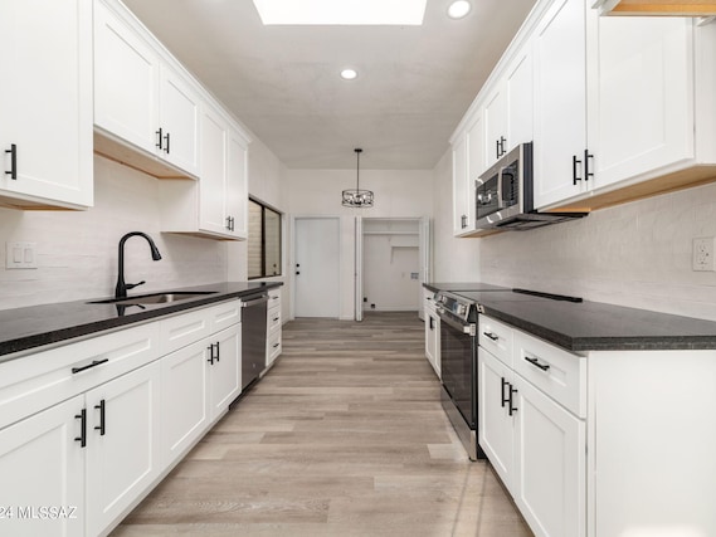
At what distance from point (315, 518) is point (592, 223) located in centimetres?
205

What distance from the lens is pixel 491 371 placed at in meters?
1.69

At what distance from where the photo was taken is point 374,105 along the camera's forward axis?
3.67 metres

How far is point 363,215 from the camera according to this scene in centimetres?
631

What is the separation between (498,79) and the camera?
7.41 ft

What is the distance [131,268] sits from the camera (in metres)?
2.35

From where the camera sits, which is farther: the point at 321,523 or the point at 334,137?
the point at 334,137

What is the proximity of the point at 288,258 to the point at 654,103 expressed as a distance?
566cm

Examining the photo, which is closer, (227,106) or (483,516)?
(483,516)

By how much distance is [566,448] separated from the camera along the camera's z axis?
103cm

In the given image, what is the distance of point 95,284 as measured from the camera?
205 centimetres

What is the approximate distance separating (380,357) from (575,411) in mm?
2998

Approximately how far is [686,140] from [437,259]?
5159 millimetres

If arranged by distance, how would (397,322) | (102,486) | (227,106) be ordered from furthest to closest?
(397,322) > (227,106) > (102,486)

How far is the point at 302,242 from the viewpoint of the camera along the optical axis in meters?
6.70

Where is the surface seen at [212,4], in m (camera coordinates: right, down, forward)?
(-0.96, -1.74, 2.26)

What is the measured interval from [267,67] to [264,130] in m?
1.57

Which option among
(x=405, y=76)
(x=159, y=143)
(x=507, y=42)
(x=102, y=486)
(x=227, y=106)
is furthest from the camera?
(x=227, y=106)

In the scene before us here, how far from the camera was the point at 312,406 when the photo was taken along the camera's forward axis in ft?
8.61

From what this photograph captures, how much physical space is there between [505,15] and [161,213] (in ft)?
9.34

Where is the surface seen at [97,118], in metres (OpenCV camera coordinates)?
(-1.21, -0.70, 1.62)

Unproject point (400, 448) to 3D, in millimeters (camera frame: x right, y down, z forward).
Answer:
(262, 1090, 2043)

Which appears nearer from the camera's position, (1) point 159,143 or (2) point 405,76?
(1) point 159,143
